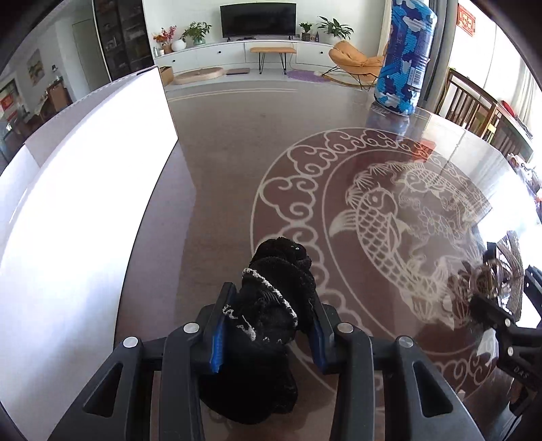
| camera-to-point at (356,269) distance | 5.3 inches |
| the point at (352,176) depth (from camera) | 7.2 inches |
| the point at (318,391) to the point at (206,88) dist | 18.4 inches |
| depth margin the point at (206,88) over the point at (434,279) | 7.8 inches |
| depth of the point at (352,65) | 45.4 inches |
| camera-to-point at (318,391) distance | 3.7 inches |
